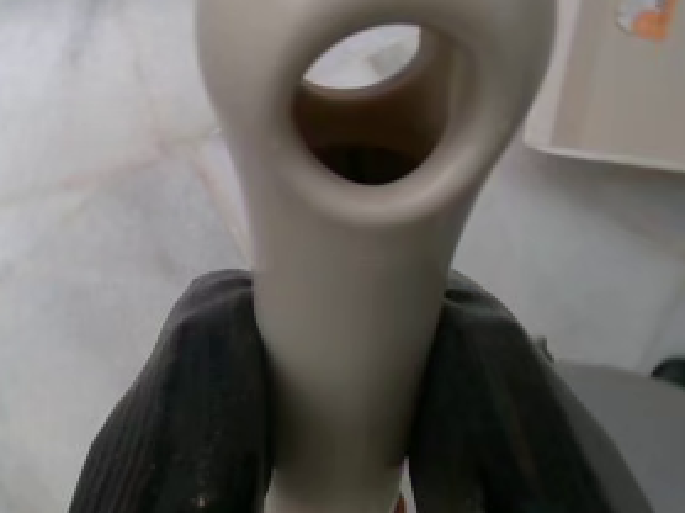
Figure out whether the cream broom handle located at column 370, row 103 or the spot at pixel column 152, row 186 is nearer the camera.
The cream broom handle located at column 370, row 103.
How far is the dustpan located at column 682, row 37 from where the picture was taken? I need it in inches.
~25.8 in.
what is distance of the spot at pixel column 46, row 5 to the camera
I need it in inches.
~26.1 in.
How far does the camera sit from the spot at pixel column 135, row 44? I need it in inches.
~26.1 in.
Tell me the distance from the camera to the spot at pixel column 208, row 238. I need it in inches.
~26.1 in.
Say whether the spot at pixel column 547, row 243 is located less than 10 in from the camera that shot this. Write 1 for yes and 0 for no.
0
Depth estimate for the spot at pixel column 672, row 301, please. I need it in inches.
~25.6 in.
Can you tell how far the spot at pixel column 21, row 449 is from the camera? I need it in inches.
~26.0 in.
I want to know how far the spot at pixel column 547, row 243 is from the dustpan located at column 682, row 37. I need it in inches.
~8.8 in.
